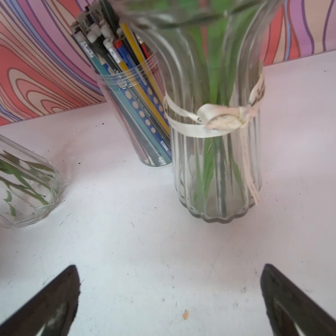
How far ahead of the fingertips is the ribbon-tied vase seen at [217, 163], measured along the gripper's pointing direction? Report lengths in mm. 81 millimeters
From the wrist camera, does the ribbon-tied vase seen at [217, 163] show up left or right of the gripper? right
